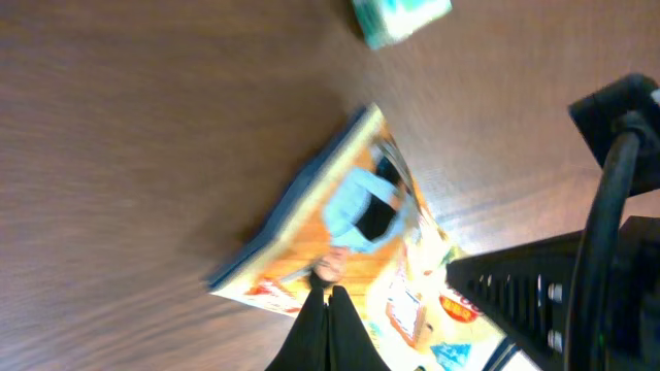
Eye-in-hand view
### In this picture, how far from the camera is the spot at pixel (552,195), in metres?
0.338

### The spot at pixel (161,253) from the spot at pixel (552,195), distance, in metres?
0.355

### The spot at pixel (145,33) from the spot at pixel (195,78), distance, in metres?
0.029

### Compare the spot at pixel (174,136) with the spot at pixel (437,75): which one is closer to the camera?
spot at pixel (174,136)

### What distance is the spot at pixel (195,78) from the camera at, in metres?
0.173

